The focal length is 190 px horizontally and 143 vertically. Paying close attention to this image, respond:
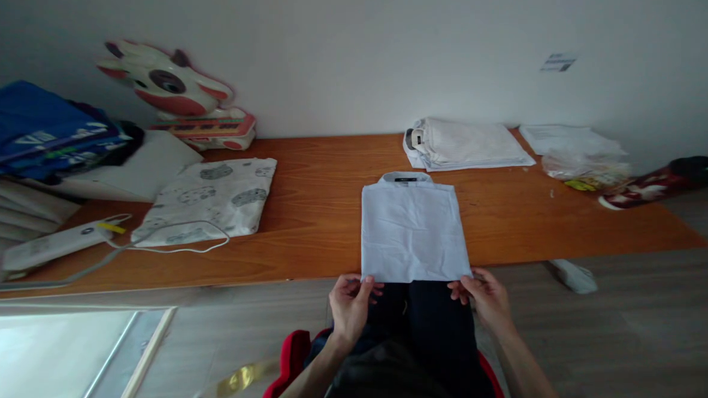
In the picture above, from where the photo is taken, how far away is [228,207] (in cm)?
51.1

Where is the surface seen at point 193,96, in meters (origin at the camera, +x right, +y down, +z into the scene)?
(-0.396, -0.341, 0.534)

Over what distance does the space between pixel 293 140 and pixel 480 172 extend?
0.631m

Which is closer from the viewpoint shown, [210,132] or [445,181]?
[445,181]

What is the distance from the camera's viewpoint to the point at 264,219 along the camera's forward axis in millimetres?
498

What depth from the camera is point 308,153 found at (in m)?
0.637

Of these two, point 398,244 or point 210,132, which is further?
point 210,132

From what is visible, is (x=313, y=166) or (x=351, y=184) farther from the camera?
(x=313, y=166)

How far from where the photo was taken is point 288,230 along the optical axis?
46.5cm

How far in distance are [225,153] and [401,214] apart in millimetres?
645

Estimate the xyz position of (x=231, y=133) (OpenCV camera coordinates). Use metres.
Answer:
(-0.347, -0.249, 0.595)

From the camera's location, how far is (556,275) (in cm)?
73.2

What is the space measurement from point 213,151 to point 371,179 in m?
0.555

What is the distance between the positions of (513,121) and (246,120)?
91.3 cm

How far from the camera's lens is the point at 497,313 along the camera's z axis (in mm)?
278

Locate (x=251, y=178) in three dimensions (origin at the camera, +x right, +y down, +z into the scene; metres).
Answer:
(-0.279, -0.075, 0.564)

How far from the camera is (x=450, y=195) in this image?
17.72 inches

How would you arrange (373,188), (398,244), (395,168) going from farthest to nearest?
(395,168)
(373,188)
(398,244)

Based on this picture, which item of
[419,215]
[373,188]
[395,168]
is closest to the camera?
[419,215]

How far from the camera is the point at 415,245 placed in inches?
14.91

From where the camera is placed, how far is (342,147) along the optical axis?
638 mm

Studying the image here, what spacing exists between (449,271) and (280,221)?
1.348 ft

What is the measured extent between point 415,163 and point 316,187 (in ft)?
1.022
